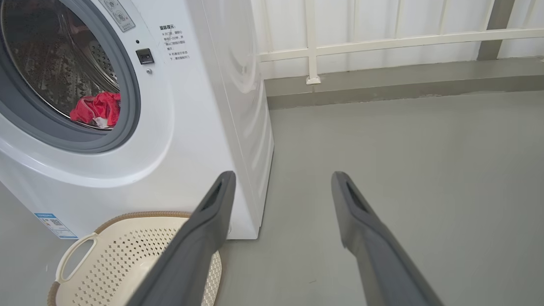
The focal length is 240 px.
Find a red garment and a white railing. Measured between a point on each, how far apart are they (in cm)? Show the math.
Red garment: at (95, 106), depth: about 54.2 cm
White railing: at (478, 36), depth: about 117.0 cm
Gap across the image: about 152.2 cm
Depth gap = 117.0 - 54.2 = 62.8 cm
Total distance = sqrt(gap across the image^2 + depth gap^2) = sqrt(152.2^2 + 62.8^2) = 164.6 cm
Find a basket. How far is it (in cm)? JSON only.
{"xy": [90, 293], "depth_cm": 51.6}
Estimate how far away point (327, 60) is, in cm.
141.4
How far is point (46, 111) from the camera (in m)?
0.531
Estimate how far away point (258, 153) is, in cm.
69.7
